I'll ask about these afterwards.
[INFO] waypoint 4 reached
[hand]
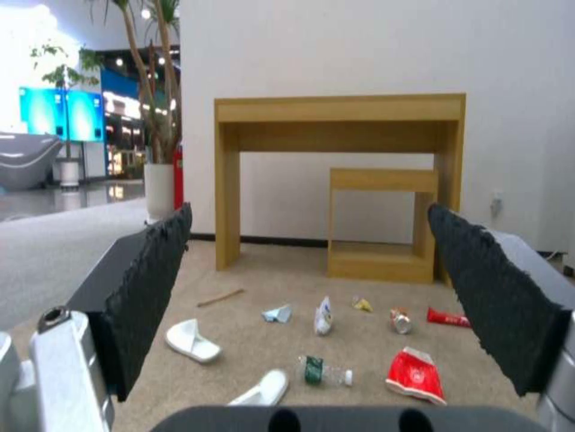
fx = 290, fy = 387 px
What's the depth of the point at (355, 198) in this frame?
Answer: 2.10 m
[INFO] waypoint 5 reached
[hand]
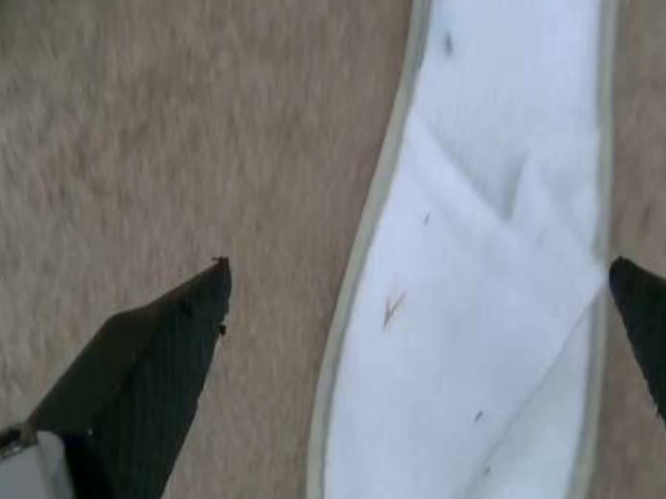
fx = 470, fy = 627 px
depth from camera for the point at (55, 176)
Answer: 0.19 m
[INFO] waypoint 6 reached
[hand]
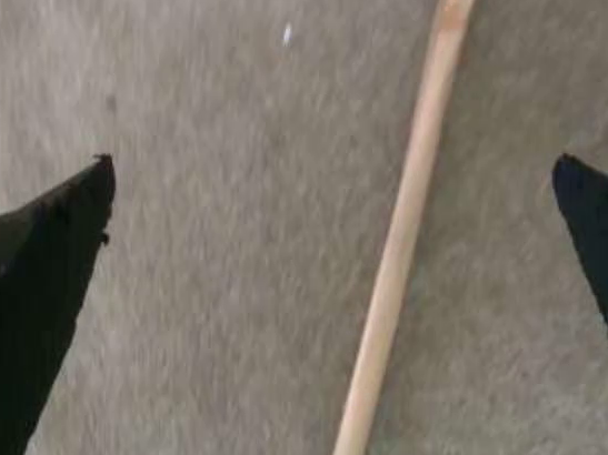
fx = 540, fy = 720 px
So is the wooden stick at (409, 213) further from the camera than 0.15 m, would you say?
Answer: yes
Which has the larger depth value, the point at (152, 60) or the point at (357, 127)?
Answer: the point at (152, 60)
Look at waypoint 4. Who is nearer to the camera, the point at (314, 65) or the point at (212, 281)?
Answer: the point at (212, 281)
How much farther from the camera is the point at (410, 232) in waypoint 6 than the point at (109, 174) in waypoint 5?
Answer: 0.04 m
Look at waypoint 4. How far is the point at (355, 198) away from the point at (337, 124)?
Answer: 0.54 m
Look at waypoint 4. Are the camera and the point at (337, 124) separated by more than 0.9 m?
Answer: yes
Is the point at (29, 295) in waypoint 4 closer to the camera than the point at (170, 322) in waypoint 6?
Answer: no
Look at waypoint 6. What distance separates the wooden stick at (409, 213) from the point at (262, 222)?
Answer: 0.07 m
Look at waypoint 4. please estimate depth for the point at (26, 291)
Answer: 1.41 m
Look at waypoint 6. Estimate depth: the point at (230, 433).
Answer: 0.27 m
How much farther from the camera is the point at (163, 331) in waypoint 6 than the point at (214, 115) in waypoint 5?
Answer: 0.09 m
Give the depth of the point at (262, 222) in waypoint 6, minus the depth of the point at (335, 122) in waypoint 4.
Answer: -1.43 m
